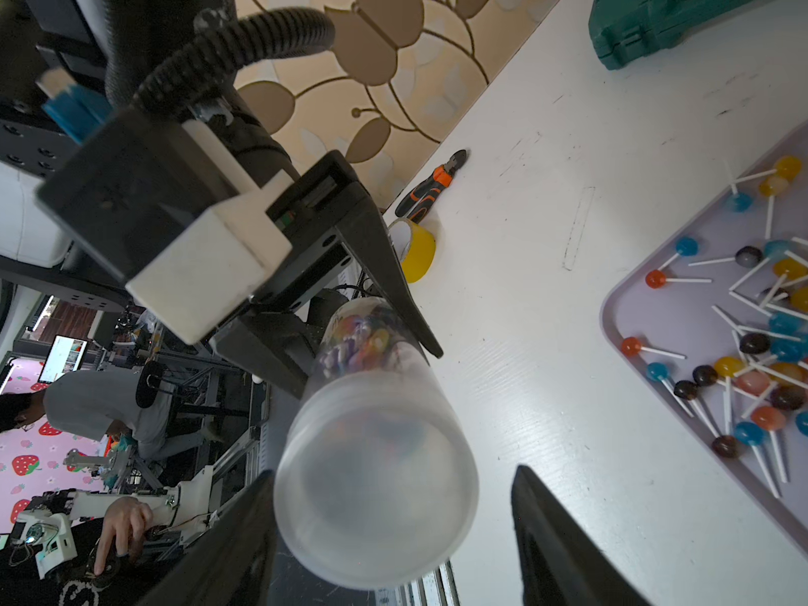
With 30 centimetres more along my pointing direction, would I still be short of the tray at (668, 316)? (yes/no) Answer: No.
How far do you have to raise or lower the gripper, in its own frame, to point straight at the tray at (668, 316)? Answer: Down 4.9 centimetres.
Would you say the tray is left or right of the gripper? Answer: right
